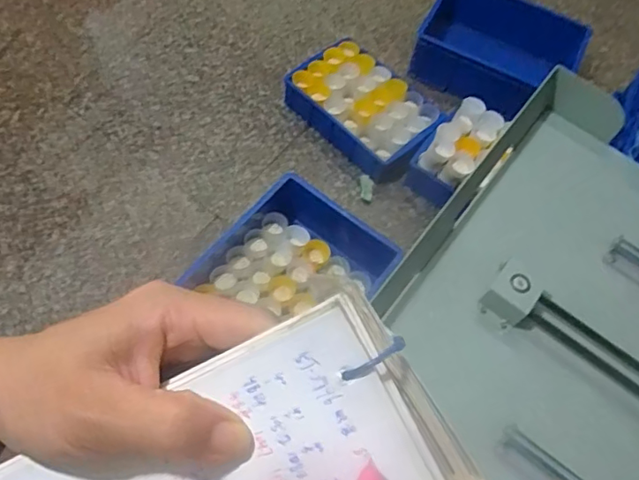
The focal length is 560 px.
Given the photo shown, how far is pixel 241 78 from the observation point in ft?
5.417

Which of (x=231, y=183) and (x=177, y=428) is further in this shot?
(x=231, y=183)

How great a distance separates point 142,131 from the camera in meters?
1.512

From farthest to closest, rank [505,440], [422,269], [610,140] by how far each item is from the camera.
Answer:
1. [610,140]
2. [422,269]
3. [505,440]

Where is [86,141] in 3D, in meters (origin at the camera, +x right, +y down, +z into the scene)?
(-0.612, -0.258, 1.478)

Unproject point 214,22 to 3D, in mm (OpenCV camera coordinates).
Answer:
(-314, -654, 1694)

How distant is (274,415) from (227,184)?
1316 millimetres

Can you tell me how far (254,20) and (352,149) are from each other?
0.571m

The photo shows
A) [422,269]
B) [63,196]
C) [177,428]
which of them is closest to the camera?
[177,428]

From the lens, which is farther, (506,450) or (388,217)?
(388,217)

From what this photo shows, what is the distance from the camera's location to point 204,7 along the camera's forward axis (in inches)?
68.60

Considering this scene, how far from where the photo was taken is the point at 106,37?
5.493 feet

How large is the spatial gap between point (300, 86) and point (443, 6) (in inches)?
17.20

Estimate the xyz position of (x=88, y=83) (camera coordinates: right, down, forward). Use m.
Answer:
(-0.645, -0.438, 1.576)

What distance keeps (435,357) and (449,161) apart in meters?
0.759

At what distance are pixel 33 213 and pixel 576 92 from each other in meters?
1.241

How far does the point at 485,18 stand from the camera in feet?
5.057

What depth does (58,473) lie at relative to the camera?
21.6cm

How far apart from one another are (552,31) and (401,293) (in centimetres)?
116.4

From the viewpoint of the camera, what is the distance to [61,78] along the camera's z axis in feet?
5.163

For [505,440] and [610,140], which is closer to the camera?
[505,440]

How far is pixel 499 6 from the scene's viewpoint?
5.006ft

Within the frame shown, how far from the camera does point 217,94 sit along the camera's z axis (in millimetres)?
1608
